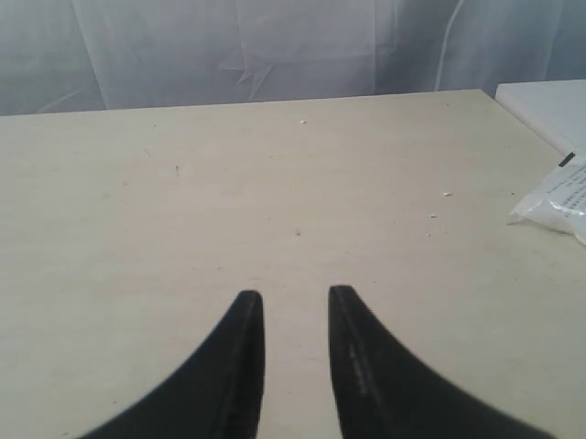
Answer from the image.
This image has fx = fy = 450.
| the crumpled plastic bag at (554,202) depth (centimetres) | 40.5 |
| viewer distance to the surface at (358,348) (centimetres) | 8.4 |
| depth at the surface at (383,391) (centimetres) | 7.0 |
| the surface at (271,249) depth (from camera) (centimetres) | 39.6 |
| lens-to-surface at (538,350) distance (centimetres) | 30.6 |
| straight-line distance the surface at (438,227) to the crumpled plastic bag at (554,202) (centimetres) | 10.2 |
| the surface at (438,227) depth (from camera) (centimetres) | 41.6 |
| depth to the surface at (134,229) (centimetres) | 42.5 |
